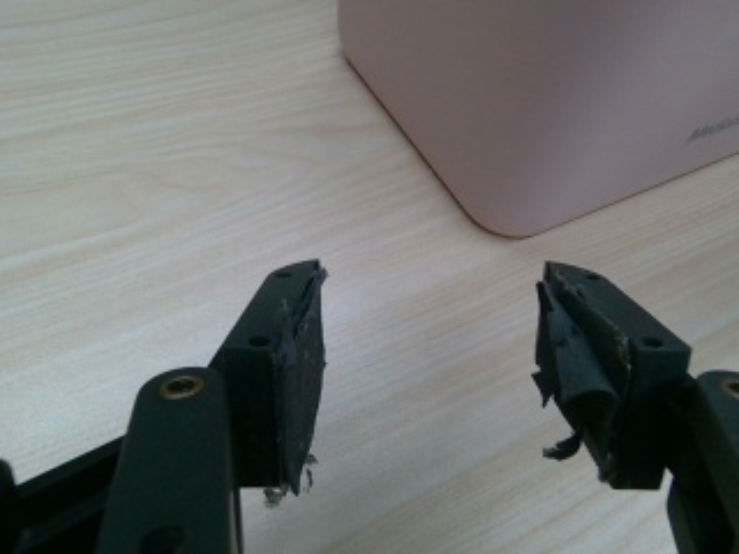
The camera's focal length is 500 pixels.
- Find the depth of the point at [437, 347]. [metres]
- approx. 0.164 metres
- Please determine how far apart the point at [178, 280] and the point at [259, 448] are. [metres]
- approx. 0.108 metres
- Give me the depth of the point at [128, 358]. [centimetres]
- approx. 15.4 centimetres
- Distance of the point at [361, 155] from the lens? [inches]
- approx. 8.3 inches
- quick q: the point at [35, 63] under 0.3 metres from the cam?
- yes
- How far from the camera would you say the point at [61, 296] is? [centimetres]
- approx. 16.4 centimetres
